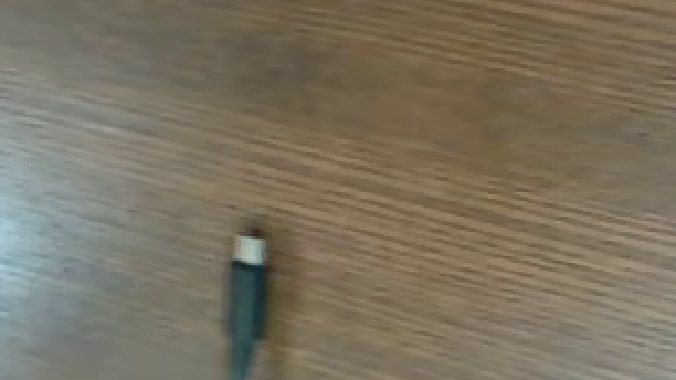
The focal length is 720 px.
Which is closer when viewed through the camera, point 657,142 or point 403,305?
point 657,142

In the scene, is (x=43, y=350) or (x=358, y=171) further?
(x=43, y=350)

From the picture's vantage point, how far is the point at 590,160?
0.152 metres

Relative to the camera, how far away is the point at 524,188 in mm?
157

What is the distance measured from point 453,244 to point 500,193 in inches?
0.62

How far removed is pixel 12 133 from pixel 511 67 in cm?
12.8

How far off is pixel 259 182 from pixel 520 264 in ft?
0.209

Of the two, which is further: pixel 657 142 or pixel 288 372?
pixel 288 372

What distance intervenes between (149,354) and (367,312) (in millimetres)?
62

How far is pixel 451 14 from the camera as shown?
0.502 feet

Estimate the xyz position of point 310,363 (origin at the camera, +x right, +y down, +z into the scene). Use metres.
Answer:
(-0.007, 0.043, 0.180)

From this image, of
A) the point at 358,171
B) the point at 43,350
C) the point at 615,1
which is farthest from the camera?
the point at 43,350

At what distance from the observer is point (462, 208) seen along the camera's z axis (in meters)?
0.161

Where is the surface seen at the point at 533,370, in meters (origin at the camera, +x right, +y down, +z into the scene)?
(0.045, 0.041, 0.165)

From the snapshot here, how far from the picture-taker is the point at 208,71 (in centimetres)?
17.0

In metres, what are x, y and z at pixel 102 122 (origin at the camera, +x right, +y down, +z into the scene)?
(-0.059, -0.017, 0.180)

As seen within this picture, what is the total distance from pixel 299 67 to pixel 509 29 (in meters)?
0.047

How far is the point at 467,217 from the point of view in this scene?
0.162m

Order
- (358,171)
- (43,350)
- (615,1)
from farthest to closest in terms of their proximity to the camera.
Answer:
(43,350) → (358,171) → (615,1)

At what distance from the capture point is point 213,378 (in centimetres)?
18.8

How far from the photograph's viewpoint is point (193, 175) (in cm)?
17.7

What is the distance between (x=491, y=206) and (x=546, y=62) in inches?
1.31

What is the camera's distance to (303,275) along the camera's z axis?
0.574 ft
